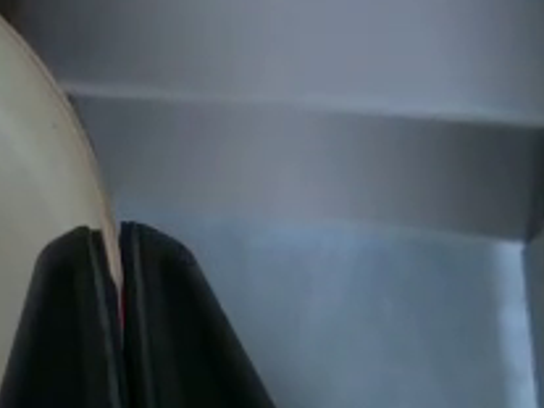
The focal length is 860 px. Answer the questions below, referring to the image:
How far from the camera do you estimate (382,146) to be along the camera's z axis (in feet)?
2.537

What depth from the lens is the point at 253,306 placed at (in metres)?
0.910

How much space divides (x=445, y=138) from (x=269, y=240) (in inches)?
8.78

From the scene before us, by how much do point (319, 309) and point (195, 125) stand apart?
0.794 ft

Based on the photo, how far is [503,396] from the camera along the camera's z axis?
873 mm

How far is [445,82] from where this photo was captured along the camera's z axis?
19.91 inches

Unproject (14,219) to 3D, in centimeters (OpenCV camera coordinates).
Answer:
(-4.8, 0.3, 15.8)

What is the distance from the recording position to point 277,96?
0.512 m

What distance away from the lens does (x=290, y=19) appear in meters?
0.525

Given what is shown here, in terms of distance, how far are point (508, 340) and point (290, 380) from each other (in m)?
0.203

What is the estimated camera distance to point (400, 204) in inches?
30.11

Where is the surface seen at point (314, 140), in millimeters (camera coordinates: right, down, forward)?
(31, -53, 779)

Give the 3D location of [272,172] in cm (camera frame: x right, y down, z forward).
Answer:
(-0.3, -2.7, 77.9)

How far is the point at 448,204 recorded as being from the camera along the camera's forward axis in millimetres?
759

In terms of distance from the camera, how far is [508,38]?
0.510 metres
